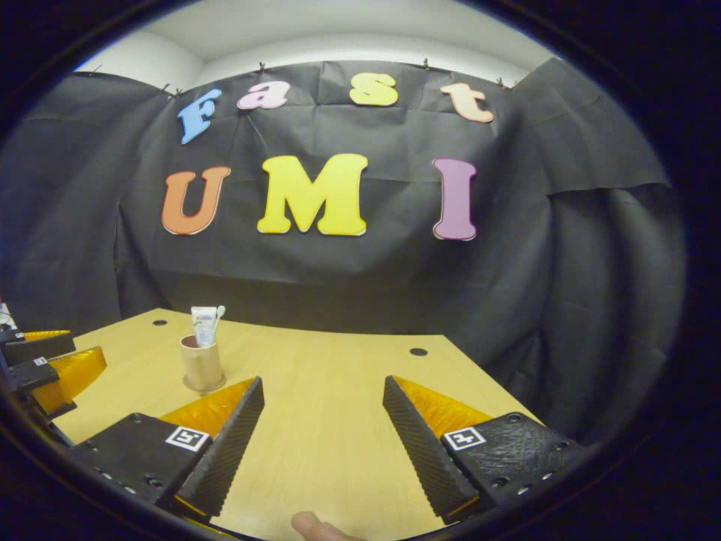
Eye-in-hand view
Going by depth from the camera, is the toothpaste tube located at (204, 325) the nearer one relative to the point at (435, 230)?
Yes
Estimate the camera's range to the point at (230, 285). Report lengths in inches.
27.1 in
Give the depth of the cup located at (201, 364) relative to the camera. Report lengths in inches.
13.2 in
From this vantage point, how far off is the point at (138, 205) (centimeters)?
61.9 cm
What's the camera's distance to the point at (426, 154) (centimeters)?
70.5 cm
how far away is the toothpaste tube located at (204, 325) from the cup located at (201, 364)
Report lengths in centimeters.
8.4 cm
